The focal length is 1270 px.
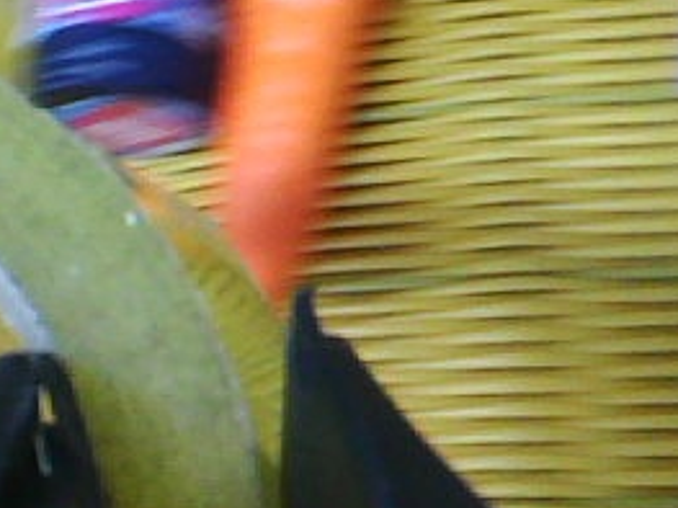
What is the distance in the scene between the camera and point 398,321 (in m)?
0.304

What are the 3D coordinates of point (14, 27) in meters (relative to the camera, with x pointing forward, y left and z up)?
(0.313, 0.082, 0.057)

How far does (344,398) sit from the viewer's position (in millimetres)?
102

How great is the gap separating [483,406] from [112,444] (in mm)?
199

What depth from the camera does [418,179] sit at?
0.313 metres

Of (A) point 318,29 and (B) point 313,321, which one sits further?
(A) point 318,29

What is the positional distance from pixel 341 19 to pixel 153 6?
0.046 m

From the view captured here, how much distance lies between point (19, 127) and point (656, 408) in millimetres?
209

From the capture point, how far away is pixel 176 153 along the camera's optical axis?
31.7 cm

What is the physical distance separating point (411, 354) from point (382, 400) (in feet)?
0.648

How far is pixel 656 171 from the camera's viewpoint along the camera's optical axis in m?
0.306

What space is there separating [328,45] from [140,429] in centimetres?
20.6

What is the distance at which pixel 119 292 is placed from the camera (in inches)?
4.14

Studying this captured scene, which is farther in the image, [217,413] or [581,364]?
[581,364]

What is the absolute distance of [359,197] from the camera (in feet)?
1.029

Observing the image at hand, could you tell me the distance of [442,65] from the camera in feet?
1.054

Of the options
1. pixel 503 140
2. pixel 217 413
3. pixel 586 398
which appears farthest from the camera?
pixel 503 140

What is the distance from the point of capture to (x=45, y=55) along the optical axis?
28.4 cm

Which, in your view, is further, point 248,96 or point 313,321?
point 248,96

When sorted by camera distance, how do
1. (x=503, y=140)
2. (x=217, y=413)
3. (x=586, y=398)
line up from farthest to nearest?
1. (x=503, y=140)
2. (x=586, y=398)
3. (x=217, y=413)

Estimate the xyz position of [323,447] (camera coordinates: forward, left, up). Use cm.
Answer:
(9.9, 0.1, -1.4)

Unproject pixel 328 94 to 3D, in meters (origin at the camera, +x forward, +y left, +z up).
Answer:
(0.300, 0.002, 0.037)
